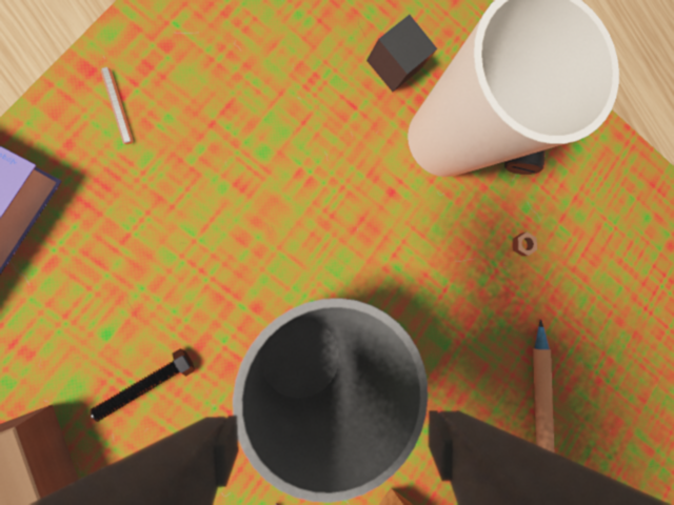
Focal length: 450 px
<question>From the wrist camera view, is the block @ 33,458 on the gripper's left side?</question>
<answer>Yes</answer>
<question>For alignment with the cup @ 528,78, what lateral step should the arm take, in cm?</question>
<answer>10.2 right</answer>
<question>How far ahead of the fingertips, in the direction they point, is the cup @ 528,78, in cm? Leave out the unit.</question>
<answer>13.4</answer>
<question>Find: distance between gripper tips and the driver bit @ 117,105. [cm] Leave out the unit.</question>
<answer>21.0</answer>
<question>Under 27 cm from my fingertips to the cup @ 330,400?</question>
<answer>Yes</answer>
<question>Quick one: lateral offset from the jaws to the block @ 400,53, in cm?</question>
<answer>3.9 right</answer>
